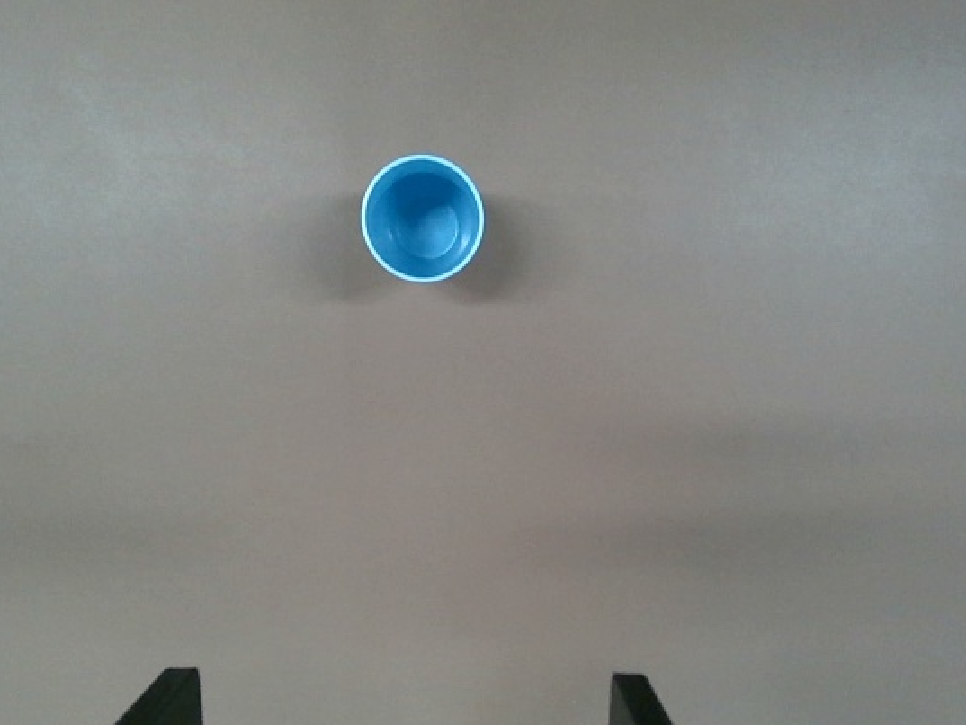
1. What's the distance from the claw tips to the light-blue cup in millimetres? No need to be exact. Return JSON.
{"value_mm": 441}
